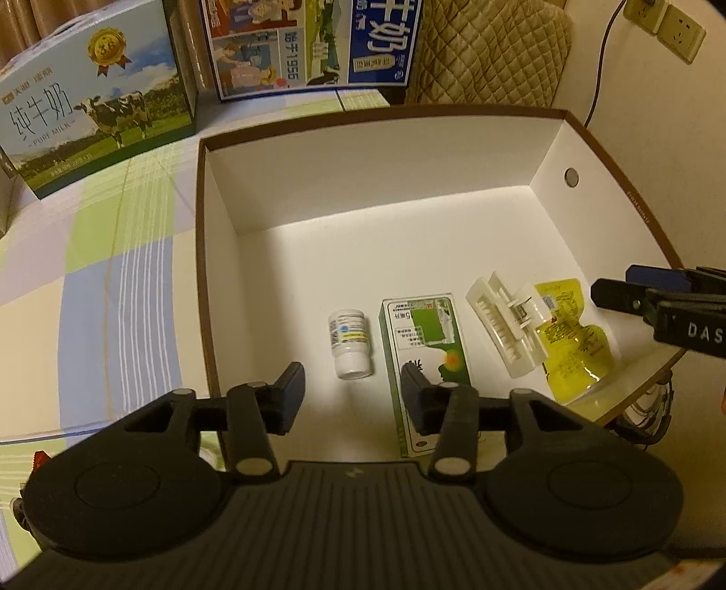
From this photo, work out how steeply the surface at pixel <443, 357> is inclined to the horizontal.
1°
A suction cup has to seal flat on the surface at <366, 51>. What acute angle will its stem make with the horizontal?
1°
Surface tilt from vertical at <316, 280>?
90°
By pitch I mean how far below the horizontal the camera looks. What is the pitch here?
64°
